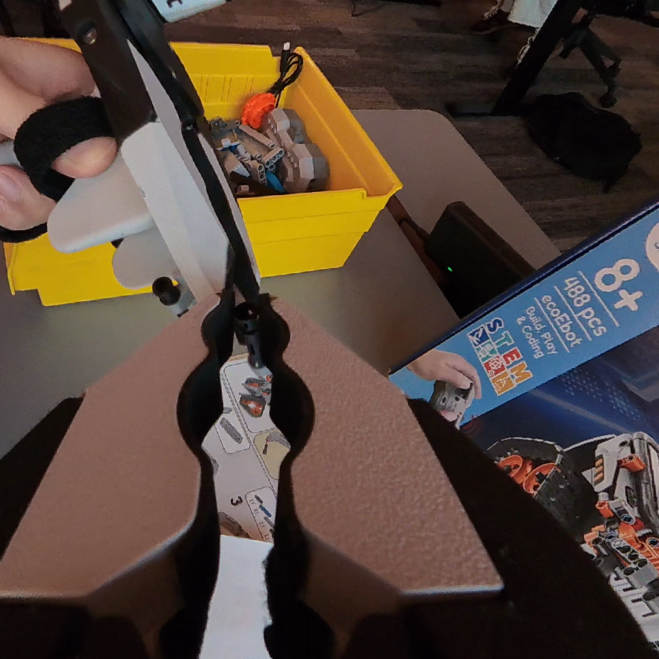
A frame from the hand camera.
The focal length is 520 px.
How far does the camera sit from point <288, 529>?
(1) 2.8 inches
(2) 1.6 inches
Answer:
(1) 2.8 inches
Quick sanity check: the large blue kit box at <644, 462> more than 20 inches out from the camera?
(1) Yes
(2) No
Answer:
(2) No
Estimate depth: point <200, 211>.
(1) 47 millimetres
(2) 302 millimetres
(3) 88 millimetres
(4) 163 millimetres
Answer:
(4) 163 millimetres
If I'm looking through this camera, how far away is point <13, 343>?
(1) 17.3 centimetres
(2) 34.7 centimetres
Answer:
(2) 34.7 centimetres
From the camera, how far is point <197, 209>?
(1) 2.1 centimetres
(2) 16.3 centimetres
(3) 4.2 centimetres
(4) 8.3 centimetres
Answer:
(2) 16.3 centimetres
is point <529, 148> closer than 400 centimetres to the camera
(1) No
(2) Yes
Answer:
(2) Yes
